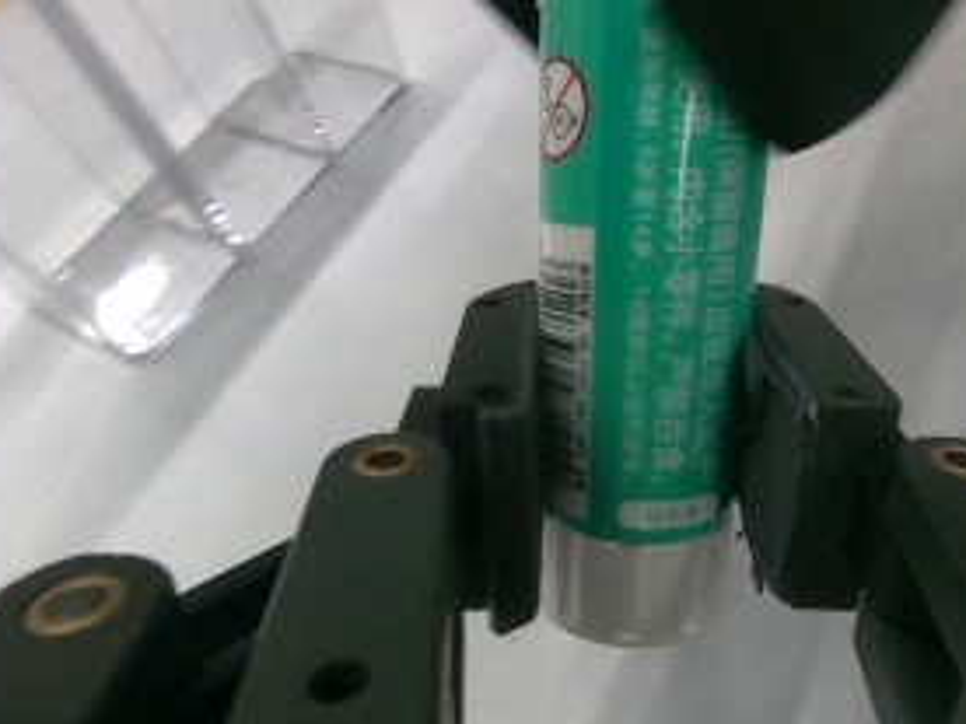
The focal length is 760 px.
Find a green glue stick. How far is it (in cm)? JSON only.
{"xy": [649, 155], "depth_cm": 8.4}
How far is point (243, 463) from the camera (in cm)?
18.1
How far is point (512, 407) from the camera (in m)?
0.081
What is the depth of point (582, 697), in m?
0.140
